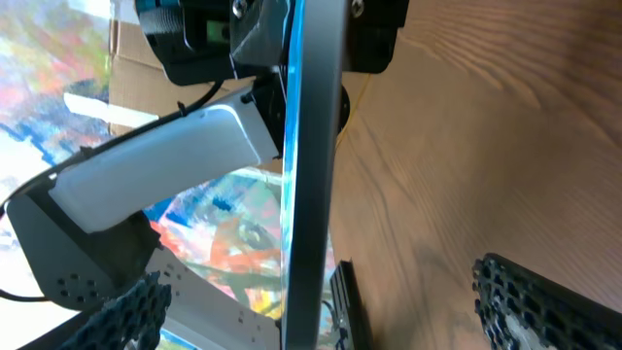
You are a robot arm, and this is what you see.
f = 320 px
<question>Which of pixel 255,87 and pixel 365,231 is at the greater distance from the camera?</question>
<answer>pixel 365,231</answer>
<question>Pixel 457,263 vs pixel 182,122, which is nearer the lens?</question>
<answer>pixel 182,122</answer>
<question>How far from the camera would you say pixel 167,221 is (mm)? Digits only.</question>
<answer>1018</answer>
<question>What distance is pixel 476,113 from the camera at (mm)? Digits only.</question>
<answer>379</answer>
